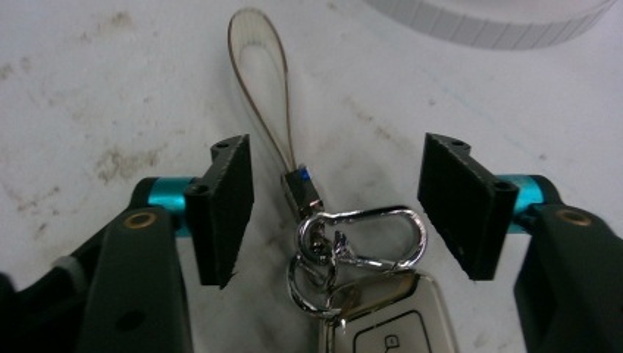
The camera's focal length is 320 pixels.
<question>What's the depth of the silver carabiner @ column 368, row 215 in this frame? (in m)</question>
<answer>Roughly 0.108 meters.</answer>
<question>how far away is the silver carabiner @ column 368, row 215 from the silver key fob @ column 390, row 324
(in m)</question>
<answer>Roughly 0.035 meters in a straight line.</answer>
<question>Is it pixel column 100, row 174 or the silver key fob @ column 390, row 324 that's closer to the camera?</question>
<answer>Going with the silver key fob @ column 390, row 324.</answer>
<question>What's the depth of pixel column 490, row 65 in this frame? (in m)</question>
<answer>Looks like 0.145 meters.</answer>
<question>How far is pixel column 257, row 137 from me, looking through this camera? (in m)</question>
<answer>Pixel column 257, row 137 sits about 0.122 meters away.</answer>
